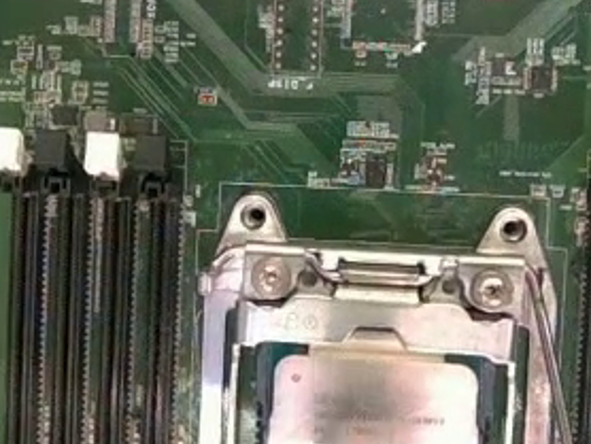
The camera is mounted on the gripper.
1. In this picture, how far from the camera is the spot at pixel column 504, row 309?
17.7 cm
2. Find the distance between the spot at pixel column 509, row 64 and the camera.
17.8 cm
3. Distance of the spot at pixel column 436, row 385 from the lens?
17.8 cm
4. Between the spot at pixel column 589, row 251 and the spot at pixel column 504, row 309, what's the distance?
2.2 cm
5. If I'm looking through this camera, how far away is the spot at pixel column 589, row 251?
17.9 cm
6. Please estimate how far the spot at pixel column 262, row 168 lies from the spot at pixel column 458, row 317.
5.2 cm
7. Find the distance between the spot at pixel column 458, row 317 and the camera.
17.7 cm
